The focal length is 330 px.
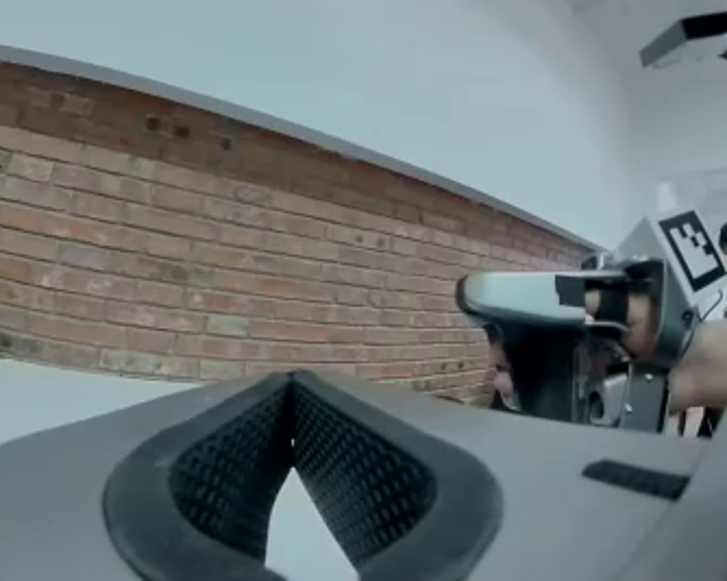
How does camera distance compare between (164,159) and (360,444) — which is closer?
(360,444)

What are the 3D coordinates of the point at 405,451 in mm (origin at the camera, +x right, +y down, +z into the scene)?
(10, 36, 74)

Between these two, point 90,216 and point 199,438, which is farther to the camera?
point 90,216

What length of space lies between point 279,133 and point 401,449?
0.908m

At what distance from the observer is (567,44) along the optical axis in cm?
167.5

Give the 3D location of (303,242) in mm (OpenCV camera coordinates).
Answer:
(-167, -133, 908)

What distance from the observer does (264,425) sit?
98mm

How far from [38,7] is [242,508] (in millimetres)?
902

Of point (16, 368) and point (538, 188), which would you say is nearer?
point (16, 368)

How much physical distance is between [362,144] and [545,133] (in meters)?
1.150

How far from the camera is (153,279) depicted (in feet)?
2.247

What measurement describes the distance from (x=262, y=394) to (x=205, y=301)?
2.502 feet

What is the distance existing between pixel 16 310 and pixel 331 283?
83.5 cm

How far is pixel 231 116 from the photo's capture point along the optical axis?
676 mm

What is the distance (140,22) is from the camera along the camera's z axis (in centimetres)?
44.0

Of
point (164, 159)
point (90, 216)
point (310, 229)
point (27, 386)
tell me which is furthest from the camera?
point (310, 229)

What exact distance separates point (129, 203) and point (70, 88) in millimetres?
333

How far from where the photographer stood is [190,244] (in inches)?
28.57

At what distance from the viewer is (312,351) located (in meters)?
0.972

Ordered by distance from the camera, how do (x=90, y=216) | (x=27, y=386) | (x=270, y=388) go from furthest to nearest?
(x=90, y=216) → (x=27, y=386) → (x=270, y=388)

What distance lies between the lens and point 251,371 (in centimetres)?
86.7

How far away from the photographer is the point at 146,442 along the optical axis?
2.59 inches

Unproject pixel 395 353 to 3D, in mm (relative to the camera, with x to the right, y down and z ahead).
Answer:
(110, 218, 1167)
